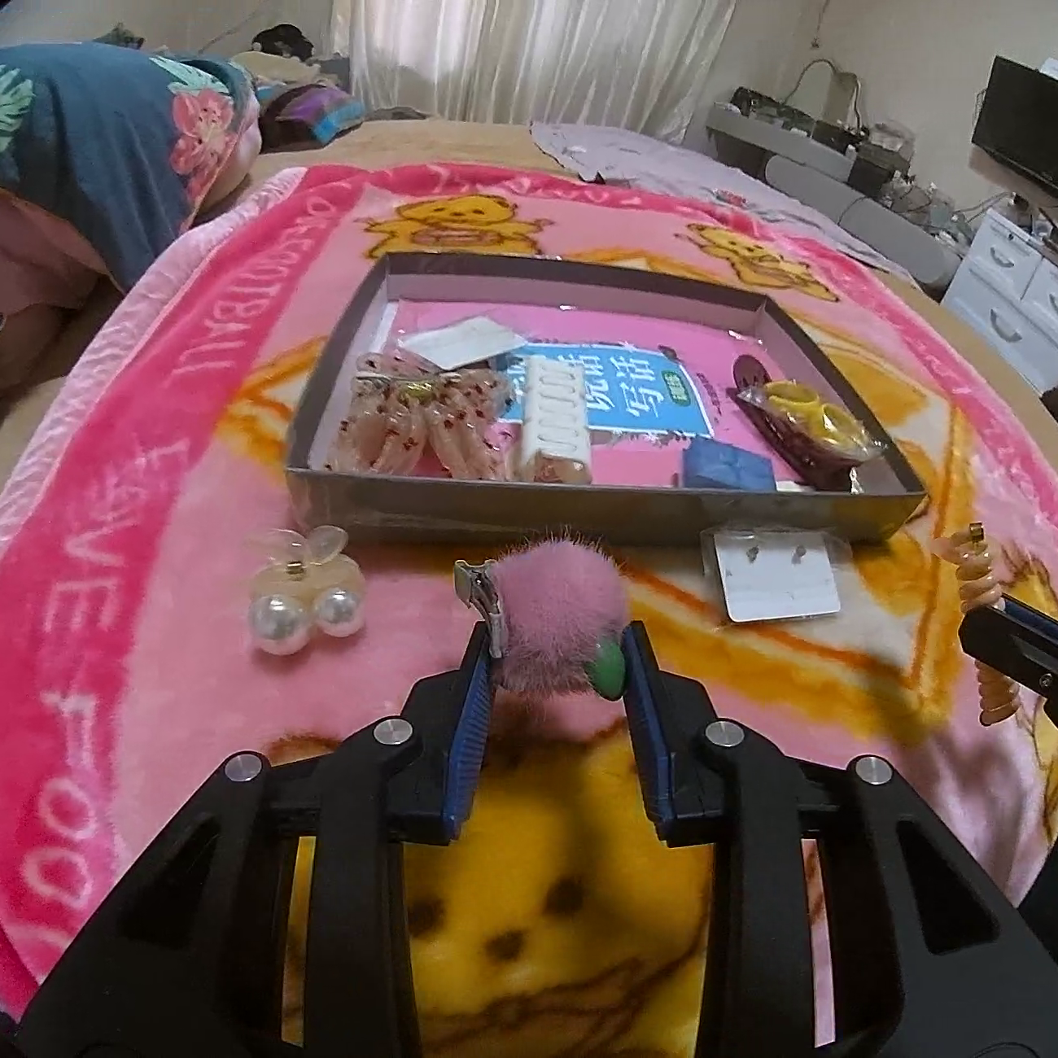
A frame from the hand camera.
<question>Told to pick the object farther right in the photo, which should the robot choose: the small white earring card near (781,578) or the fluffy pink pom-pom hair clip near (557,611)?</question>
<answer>The small white earring card</answer>
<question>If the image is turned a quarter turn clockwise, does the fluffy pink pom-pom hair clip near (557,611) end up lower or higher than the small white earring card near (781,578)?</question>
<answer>Higher</answer>
